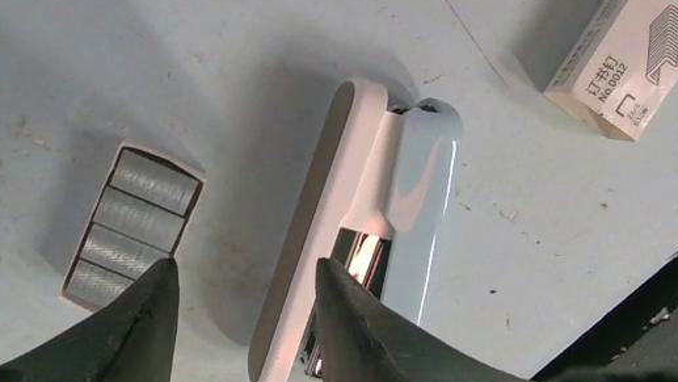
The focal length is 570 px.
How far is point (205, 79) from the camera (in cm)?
18.4
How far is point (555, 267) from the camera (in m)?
0.21
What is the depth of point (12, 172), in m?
0.19
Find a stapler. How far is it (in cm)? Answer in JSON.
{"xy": [377, 191], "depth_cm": 16.8}
